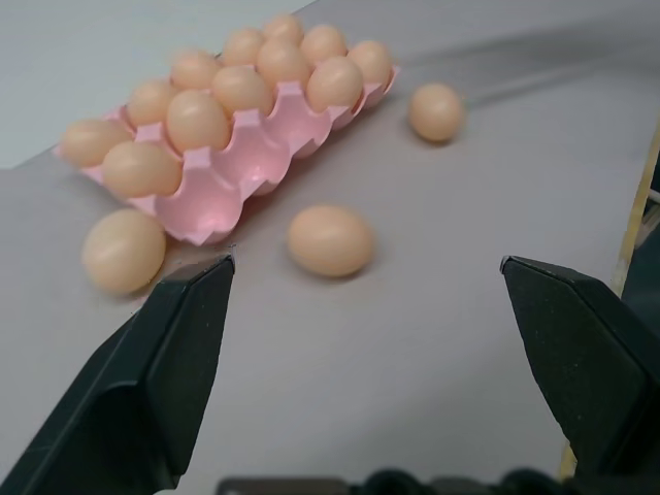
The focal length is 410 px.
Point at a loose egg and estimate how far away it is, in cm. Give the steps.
Location: (330, 238)
Endpoints: (286, 241), (375, 241)
Span in the image = 375 − 286 = 89 px
Real span ≈ 4.8 cm
Distance = focal length × real span / span in the image = 410 × 4.8 / 89 = 22.1 cm
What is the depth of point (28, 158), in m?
0.293
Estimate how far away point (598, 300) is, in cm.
7.3
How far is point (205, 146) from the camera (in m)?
0.252
